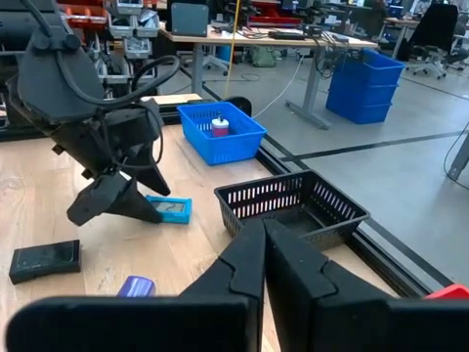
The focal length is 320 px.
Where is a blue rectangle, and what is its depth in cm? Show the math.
Position in the image: (169, 208)
Endpoints: (167, 222), (169, 196)
Span in pixels = √((169 − 167)² + (222 − 196)²) = 26 px
Actual span ≈ 3.5 cm
Depth = focal length × actual span ÷ span in pixels = 320 × 3.5 ÷ 26 = 43.1 cm
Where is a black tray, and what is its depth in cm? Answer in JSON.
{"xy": [293, 203], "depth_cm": 44.4}
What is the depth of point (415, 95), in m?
4.084
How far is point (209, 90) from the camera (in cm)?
346.4
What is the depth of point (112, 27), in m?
1.970
